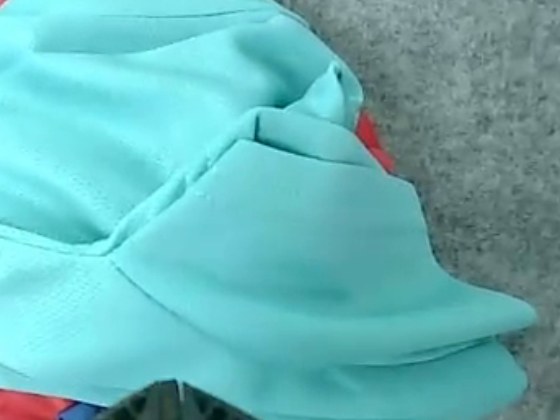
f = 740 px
The distance from the camera to point 77,38 is 0.203 m.
The distance from point 213,23 to point 363,340 is 0.100 m.
Measured from the camera, the closer of point 231,291 and point 206,0 is point 231,291.
distance from point 369,299 to point 206,0 is roughly 0.102 m
The vector from point 77,38 to point 231,291 has a length of 0.084 m.
